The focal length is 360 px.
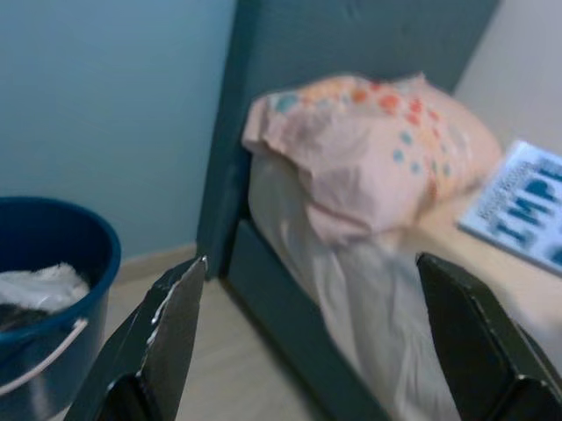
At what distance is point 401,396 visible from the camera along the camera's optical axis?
0.501 m

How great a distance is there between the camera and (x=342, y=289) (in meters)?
0.589

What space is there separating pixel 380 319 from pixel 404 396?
0.108m

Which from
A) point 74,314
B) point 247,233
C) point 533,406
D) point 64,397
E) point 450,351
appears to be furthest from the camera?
point 247,233

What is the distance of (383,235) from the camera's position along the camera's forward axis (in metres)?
0.570

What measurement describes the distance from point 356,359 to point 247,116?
1.611 feet

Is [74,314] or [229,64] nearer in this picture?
[74,314]

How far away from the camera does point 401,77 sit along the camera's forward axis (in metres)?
0.888

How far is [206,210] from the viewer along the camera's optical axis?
88.6cm

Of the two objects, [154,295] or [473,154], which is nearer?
[154,295]

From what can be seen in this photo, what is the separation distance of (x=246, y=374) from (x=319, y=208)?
1.464 feet

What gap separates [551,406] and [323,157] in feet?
1.709

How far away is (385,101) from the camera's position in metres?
0.688

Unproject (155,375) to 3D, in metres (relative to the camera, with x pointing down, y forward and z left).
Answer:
(0.033, 0.071, 0.025)

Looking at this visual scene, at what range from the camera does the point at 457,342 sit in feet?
0.279

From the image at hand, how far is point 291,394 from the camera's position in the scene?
2.578ft

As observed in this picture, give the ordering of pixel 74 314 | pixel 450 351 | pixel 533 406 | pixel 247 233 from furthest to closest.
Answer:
pixel 247 233
pixel 74 314
pixel 450 351
pixel 533 406

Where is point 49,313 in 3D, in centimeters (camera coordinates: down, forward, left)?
(15.8, 53.9, 35.5)

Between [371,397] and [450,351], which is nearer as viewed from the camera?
[450,351]

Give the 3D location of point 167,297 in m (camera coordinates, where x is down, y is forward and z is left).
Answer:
(0.020, 0.082, 0.026)

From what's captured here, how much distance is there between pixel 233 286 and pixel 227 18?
1.968 feet

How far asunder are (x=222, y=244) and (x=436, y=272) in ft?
2.681

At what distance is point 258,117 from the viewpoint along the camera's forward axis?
69.2 cm
